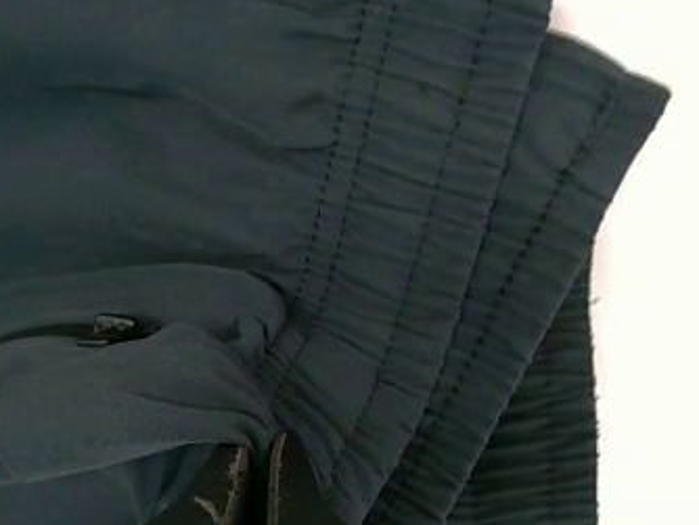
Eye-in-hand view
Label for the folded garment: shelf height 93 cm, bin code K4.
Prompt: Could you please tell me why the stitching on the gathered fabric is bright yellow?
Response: The stitching is actually dark, not bright yellow.

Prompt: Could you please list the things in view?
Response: Dark gathered fabric, dark gripper tips, pale surface

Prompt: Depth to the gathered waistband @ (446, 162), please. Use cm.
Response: It's roughly 18.6 centimeters from the lens.

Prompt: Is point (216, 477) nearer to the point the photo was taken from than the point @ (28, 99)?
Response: Yes

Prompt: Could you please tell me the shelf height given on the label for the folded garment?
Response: The shelf height on the label is 93 cm.

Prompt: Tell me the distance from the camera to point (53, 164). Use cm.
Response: 18.4 centimeters or so.

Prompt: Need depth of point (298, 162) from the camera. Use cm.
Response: I'd say 18.8 centimeters.

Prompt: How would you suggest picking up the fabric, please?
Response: Pinch a fold gently and lift slowly

